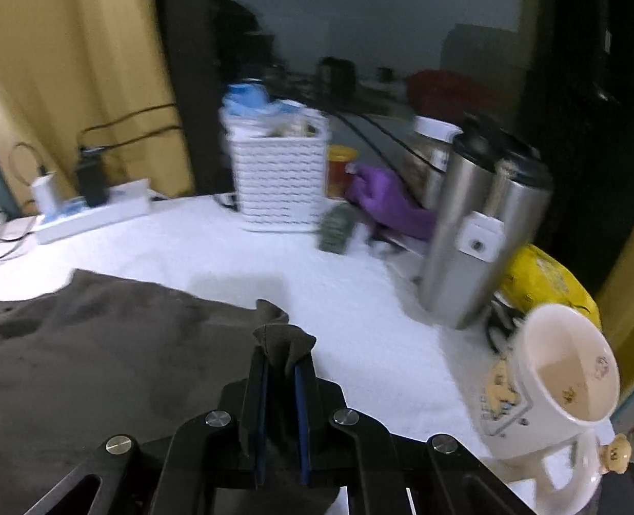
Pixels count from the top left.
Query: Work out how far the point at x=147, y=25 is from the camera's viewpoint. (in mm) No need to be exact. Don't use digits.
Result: Two hundred twenty-five millimetres
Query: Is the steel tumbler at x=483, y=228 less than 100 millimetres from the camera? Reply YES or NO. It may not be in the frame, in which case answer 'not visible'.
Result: NO
